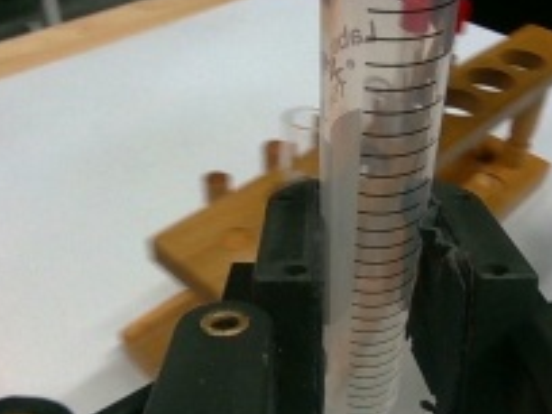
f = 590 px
Tell me how far into the scene the white tabletop located at column 14, row 223 sits, measured from the camera.
A: 585 millimeters
B: 301 millimeters
C: 1137 millimeters
D: 2210 millimeters
-> B: 301 millimeters
What depth does the camera see pixel column 393, row 215 at?
A: 74 millimeters
B: 125 millimeters
-> A: 74 millimeters
Find which of pixel column 123, row 93 and pixel column 120, row 239 lies farther from the camera.
A: pixel column 120, row 239
B: pixel column 123, row 93
-> B: pixel column 123, row 93
